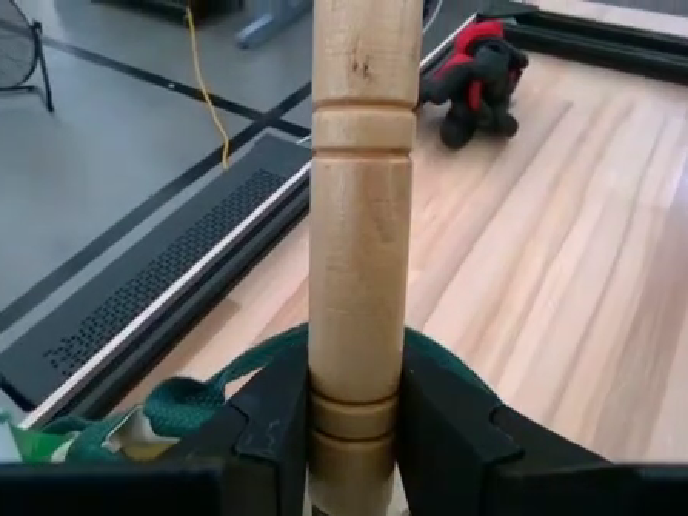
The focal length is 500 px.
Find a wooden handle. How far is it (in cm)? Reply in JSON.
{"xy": [367, 30], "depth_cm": 7.3}
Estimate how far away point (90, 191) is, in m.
1.815
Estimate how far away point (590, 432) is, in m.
0.285
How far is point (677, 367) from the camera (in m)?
0.309
